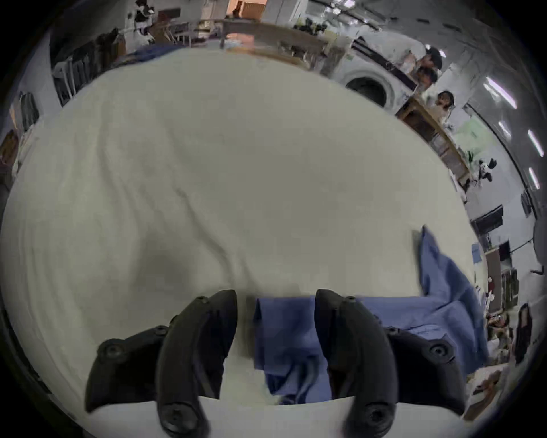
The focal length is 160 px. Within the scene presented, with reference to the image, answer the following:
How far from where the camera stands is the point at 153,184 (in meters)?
0.12

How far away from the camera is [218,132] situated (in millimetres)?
163

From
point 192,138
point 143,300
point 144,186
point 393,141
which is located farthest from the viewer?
point 393,141

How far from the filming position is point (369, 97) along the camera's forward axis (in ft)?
2.73

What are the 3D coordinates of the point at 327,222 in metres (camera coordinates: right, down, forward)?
(0.052, 0.003, 0.152)

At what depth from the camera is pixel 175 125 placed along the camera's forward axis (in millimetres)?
152

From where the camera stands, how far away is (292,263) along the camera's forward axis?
0.417 ft

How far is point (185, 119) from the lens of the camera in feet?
0.53

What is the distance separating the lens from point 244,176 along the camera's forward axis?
148 millimetres

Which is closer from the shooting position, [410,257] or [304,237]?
[304,237]

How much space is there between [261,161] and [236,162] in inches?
1.01

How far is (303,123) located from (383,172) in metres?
0.16

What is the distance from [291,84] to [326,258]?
1.255 ft

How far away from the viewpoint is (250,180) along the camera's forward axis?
0.485 feet

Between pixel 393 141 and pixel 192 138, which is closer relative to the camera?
pixel 192 138

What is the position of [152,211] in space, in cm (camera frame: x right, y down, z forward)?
(-10.1, -0.7, 11.1)

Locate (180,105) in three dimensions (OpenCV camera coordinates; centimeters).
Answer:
(-13.4, -16.4, 17.0)

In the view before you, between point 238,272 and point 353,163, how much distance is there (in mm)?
208

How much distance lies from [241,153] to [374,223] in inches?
6.80

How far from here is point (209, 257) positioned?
112mm

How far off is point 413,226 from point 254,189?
0.25 m

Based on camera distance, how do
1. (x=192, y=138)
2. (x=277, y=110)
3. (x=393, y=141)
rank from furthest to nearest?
(x=393, y=141)
(x=277, y=110)
(x=192, y=138)
